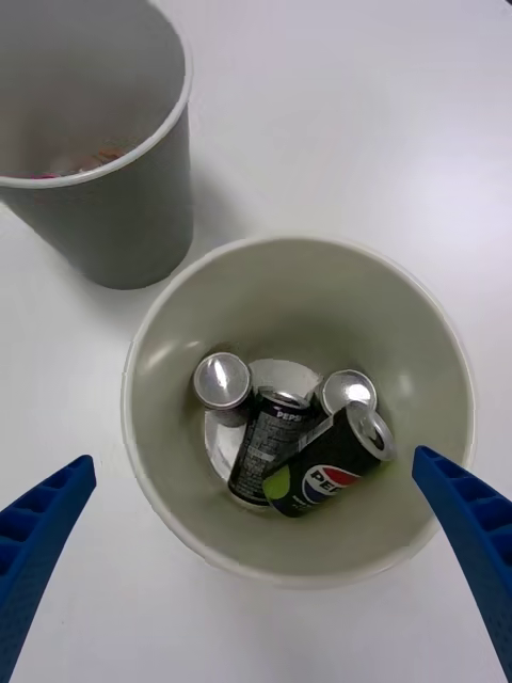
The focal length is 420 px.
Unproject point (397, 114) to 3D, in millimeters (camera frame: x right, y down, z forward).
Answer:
(207, -326, 589)

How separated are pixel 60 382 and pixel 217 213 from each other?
276 millimetres

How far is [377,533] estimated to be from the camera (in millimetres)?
242

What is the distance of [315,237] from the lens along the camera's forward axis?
0.26 meters

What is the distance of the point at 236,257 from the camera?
0.27 m

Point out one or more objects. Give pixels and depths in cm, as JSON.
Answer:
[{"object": "can", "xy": [326, 475], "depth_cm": 28.8}, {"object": "green bin", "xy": [298, 308], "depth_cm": 34.7}]

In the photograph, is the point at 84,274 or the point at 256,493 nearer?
the point at 256,493

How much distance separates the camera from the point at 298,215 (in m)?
0.53

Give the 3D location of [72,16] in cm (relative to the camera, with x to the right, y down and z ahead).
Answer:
(-14.3, -26.1, 33.0)

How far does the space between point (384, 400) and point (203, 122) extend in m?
0.46

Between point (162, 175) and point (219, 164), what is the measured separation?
0.26m

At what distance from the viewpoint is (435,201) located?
0.55 metres

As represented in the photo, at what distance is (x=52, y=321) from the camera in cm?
48.5

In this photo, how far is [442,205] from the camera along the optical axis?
54.5cm

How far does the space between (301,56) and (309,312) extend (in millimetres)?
483

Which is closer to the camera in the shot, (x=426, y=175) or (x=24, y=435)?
(x=24, y=435)

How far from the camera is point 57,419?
45.2 cm
